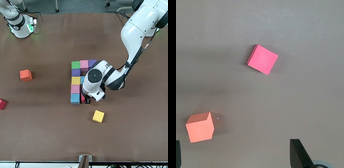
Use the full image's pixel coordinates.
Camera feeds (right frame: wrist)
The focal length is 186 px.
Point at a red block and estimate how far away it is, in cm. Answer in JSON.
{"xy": [262, 59], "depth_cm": 49.3}
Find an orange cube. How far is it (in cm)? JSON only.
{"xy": [199, 127], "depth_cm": 52.1}
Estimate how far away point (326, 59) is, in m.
0.56
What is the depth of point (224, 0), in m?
0.51
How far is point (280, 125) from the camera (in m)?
0.59
